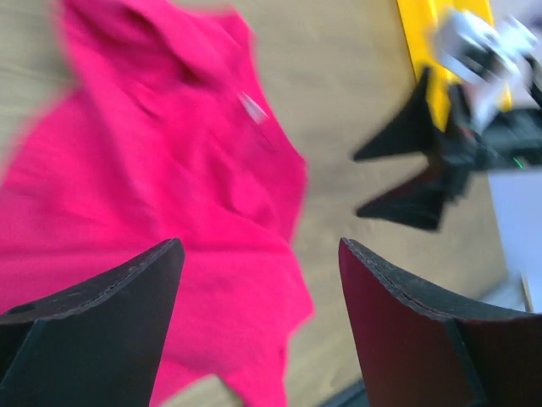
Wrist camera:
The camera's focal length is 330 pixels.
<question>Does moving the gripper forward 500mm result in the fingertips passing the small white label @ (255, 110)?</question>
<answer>yes</answer>
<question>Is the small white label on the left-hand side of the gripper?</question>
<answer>yes</answer>
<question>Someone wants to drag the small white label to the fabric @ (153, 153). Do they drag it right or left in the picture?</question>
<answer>left</answer>
